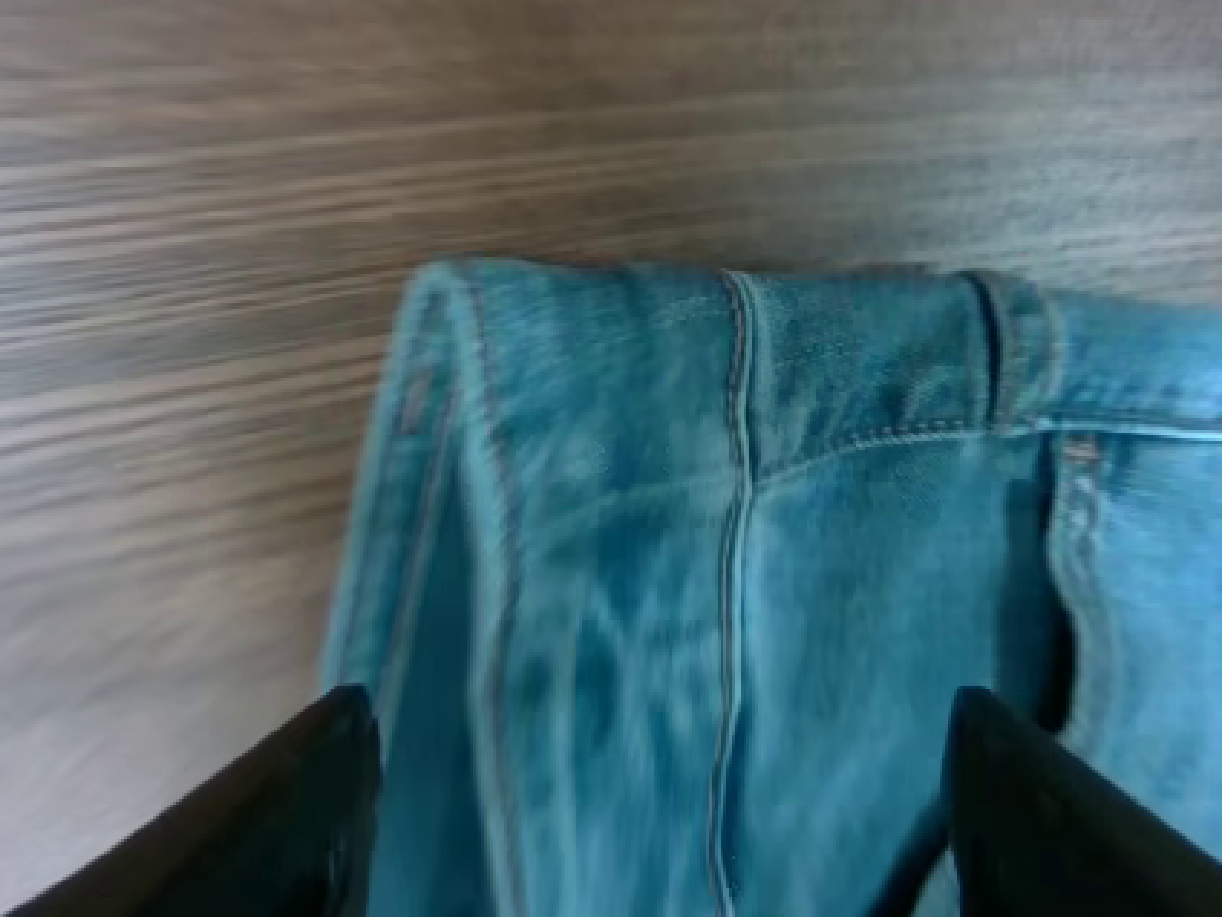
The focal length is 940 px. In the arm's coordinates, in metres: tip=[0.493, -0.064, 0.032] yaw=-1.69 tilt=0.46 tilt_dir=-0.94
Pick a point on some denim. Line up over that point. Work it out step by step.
Denim: pixel (756, 500)
Where the gripper would land: (580, 621)
Gap right in the image ≈ 0.026 m
Gap up in the image ≈ 0.014 m
Image right, in the arm's axes = (cos(yaw), sin(yaw)) = (cos(-1.69), sin(-1.69)) = (-0.119, -0.993)
Image up, in the arm's axes = (-sin(yaw), cos(yaw)) = (0.993, -0.119)
Move = gap right * image right + gap up * image up = 0.026 * (-0.119, -0.993) + 0.014 * (0.993, -0.119) = (0.011, -0.027) m
Target = tip + move = (0.493, -0.064) + (0.011, -0.027) = (0.504, -0.091) m
Distance to move = sqrt(0.011^2 + (-0.027)^2) = 0.029 m
Lined up before the move (within 0.02 m)? 0.029 >= 0.02, so no
